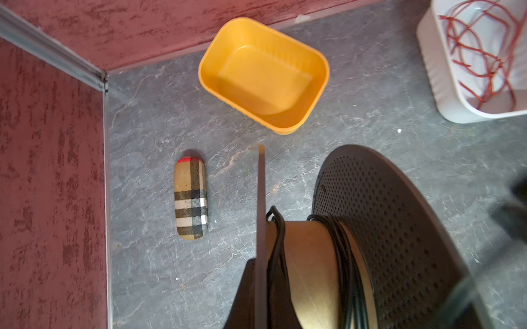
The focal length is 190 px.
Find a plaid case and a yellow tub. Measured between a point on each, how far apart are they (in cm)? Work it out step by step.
Plaid case: pixel (189, 170), depth ~ 38.6 cm
Yellow tub: pixel (266, 73), depth ~ 42.4 cm
Offset across the image ~ 26.2 cm
Depth offset = 42.4 - 38.6 = 3.8 cm
Straight-line distance = sqrt(offset across the image**2 + depth offset**2) = sqrt(26.2**2 + 3.8**2) = 26.5 cm
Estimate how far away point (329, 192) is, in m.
0.156
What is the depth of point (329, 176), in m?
0.159
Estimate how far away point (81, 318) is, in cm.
39.8
